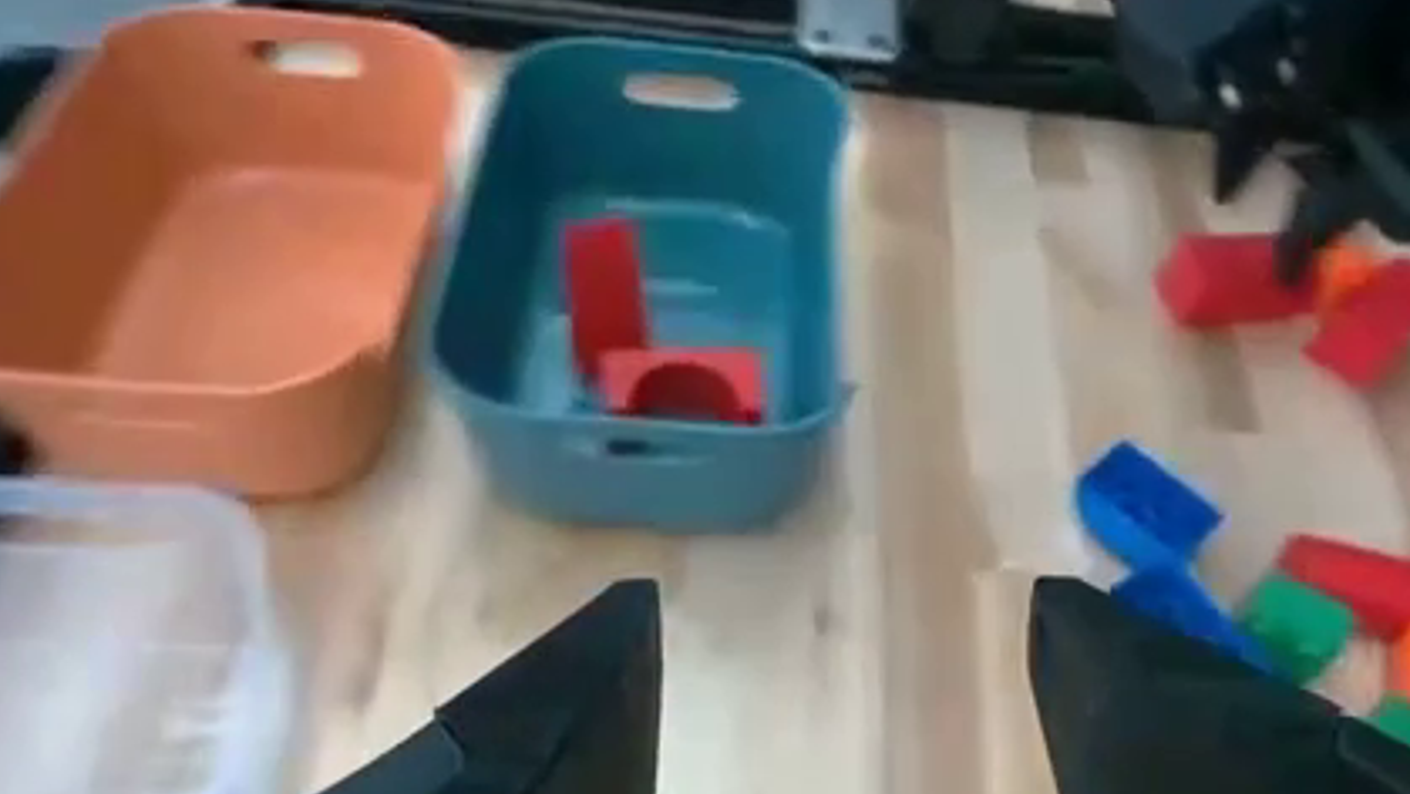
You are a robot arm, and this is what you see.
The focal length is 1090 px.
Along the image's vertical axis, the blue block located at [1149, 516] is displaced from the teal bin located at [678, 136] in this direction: down.
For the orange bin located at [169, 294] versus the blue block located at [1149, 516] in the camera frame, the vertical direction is up.
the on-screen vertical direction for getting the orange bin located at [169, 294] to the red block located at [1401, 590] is down
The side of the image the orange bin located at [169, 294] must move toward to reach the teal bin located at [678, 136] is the right.
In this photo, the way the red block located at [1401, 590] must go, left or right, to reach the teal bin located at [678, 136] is left.
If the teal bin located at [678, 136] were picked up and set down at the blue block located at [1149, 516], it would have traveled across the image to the right.
